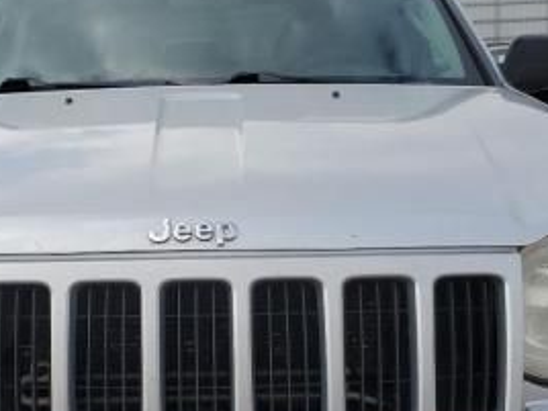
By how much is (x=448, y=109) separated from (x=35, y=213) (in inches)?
46.3

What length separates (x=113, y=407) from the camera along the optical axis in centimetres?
174

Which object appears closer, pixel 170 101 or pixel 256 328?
pixel 256 328

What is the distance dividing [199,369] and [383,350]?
0.32 m

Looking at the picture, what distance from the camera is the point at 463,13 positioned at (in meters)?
3.43

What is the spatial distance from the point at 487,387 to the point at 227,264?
50cm

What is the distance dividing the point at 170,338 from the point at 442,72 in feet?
5.43

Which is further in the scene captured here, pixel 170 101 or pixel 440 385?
pixel 170 101

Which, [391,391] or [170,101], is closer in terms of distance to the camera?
[391,391]

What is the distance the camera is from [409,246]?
179 cm

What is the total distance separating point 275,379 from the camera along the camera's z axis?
69.6 inches

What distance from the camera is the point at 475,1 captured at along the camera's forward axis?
4222 centimetres

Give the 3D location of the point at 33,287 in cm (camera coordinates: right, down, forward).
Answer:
(-41, 14, 175)

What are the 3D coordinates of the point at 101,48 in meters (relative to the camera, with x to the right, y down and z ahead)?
(-0.52, -0.47, 3.11)

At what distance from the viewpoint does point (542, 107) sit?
2840 millimetres

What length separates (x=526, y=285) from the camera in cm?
189

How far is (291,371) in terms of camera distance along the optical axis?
1775mm

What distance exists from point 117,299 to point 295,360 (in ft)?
1.06

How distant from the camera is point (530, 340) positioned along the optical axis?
1880 millimetres

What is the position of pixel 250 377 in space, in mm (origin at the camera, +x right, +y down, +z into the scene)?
(-39, 287, 1719)

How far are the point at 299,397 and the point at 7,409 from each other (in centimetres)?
51
